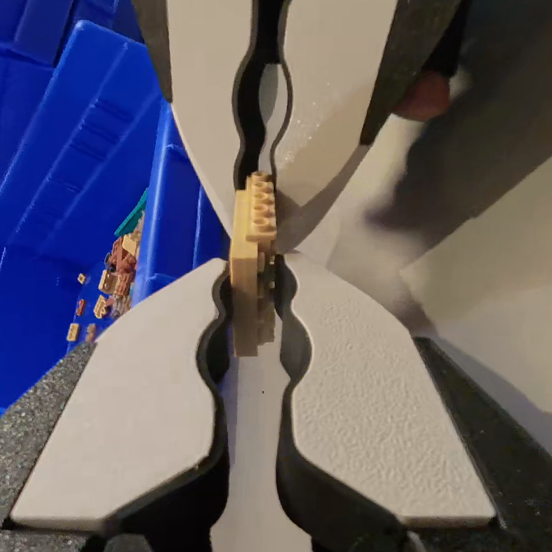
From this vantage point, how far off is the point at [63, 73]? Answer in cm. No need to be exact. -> 28 centimeters
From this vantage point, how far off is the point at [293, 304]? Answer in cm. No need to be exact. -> 10 centimeters
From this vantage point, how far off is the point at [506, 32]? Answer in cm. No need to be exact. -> 16 centimeters
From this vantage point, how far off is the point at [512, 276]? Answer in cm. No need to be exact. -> 13 centimeters
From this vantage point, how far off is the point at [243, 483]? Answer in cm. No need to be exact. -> 19 centimeters
